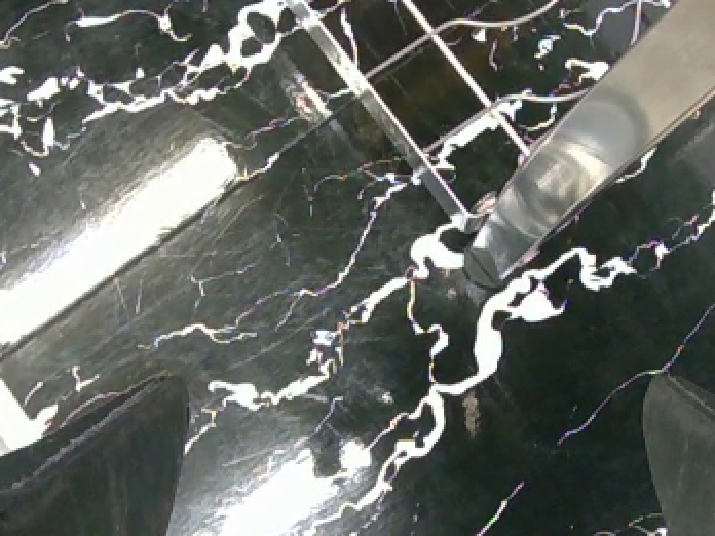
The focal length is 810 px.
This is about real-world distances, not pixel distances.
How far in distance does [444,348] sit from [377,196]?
0.07 metres

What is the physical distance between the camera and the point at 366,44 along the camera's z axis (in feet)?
1.19

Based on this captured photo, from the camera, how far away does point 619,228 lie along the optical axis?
1.131ft

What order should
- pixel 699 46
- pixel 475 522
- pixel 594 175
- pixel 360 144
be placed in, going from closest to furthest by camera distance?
1. pixel 699 46
2. pixel 594 175
3. pixel 475 522
4. pixel 360 144

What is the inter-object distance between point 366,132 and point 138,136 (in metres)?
0.10

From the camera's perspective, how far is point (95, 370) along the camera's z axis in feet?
1.15

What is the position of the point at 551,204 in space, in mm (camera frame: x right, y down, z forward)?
(53, -17, 217)

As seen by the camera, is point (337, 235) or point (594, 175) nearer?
point (594, 175)

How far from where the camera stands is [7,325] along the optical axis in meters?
0.36

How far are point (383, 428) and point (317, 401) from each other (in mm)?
30

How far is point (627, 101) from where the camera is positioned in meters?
0.18

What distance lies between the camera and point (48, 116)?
0.37m

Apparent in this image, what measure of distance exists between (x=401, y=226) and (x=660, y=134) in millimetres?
183

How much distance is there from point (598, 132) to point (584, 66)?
0.18 metres

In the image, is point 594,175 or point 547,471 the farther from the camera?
point 547,471

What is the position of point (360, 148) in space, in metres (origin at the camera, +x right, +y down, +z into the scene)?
(0.002, -0.052, 0.357)

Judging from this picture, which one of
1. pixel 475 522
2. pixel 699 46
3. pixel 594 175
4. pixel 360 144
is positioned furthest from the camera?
pixel 360 144

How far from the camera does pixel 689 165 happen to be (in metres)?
0.35

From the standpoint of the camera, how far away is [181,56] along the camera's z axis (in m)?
0.37

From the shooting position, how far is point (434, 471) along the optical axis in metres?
0.34

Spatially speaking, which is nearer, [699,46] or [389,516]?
[699,46]

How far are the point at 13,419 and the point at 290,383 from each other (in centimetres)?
11.8

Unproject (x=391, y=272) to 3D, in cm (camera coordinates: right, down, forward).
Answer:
(1.5, 0.2, 34.9)
